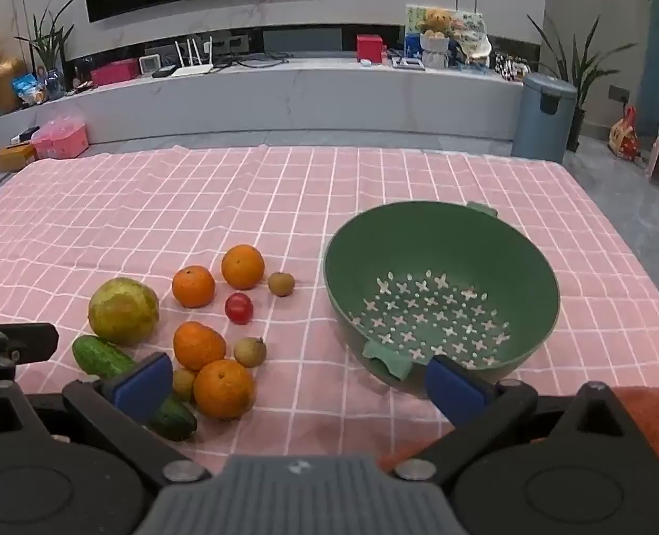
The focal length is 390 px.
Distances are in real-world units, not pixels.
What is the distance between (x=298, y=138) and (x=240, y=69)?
44.1 centimetres

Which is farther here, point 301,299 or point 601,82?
point 601,82

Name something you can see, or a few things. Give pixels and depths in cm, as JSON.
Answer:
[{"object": "low TV bench", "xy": [254, 92], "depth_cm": 168.2}, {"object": "bowl", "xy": [443, 287], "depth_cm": 39.7}, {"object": "grey bin", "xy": [543, 116], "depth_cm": 133.8}]

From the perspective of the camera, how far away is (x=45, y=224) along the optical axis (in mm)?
509

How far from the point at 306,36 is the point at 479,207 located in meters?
1.810

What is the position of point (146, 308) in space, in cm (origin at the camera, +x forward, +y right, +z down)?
(32.2, -16.1, 3.7)

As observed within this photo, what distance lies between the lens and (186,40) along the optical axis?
1.710m

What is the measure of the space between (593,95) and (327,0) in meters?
1.589

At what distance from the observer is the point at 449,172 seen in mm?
597

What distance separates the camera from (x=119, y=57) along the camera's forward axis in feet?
5.831

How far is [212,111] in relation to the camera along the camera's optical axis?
1.745 m

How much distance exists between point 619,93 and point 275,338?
250.0cm

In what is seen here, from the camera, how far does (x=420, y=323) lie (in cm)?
36.5

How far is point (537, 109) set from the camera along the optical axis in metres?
1.345

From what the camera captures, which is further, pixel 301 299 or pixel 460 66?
pixel 460 66

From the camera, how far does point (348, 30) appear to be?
1.734 m

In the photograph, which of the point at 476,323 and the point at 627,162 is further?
the point at 627,162

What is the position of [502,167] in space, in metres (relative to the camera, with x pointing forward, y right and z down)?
(0.622, 0.301, -0.171)
